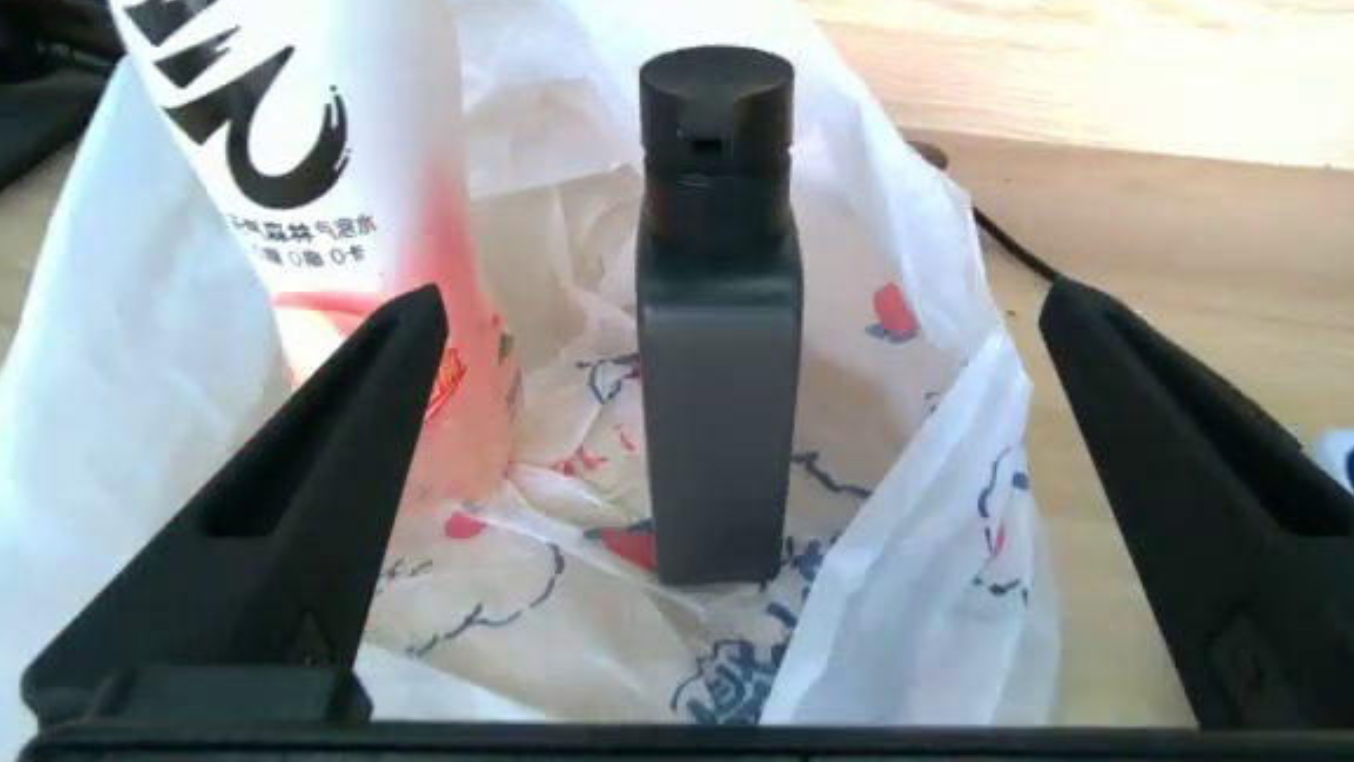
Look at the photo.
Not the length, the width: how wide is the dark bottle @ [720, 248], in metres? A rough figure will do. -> 0.03 metres.
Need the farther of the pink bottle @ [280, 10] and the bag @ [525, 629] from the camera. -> The bag.
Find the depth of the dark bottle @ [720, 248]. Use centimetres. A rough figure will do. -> 15 centimetres.
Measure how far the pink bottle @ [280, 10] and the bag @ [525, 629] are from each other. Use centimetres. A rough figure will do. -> 16 centimetres.
